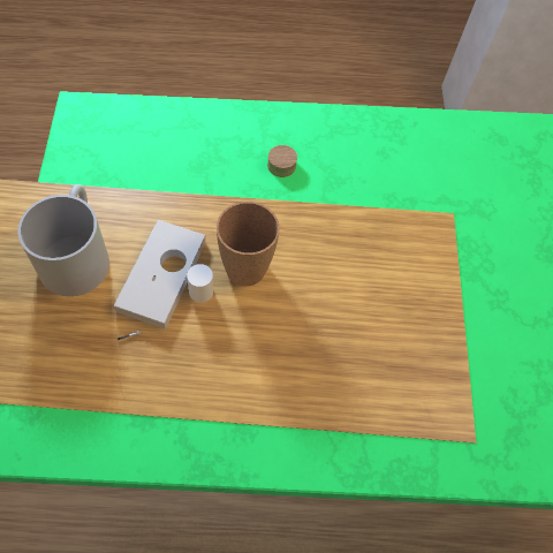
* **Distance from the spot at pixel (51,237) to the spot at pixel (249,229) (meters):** 0.245
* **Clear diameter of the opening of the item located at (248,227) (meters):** 0.066
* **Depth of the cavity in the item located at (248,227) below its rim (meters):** 0.085
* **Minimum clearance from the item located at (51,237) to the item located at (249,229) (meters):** 0.134
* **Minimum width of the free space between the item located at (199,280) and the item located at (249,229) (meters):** 0.017
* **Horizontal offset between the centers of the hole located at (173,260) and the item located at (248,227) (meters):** 0.089
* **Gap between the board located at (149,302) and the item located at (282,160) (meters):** 0.140
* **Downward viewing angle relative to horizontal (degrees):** 61
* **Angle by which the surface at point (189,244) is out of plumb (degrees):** 90
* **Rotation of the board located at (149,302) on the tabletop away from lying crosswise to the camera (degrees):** 71
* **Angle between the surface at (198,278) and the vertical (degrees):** 89
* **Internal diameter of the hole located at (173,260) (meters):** 0.032
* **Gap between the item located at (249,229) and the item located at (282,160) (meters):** 0.120
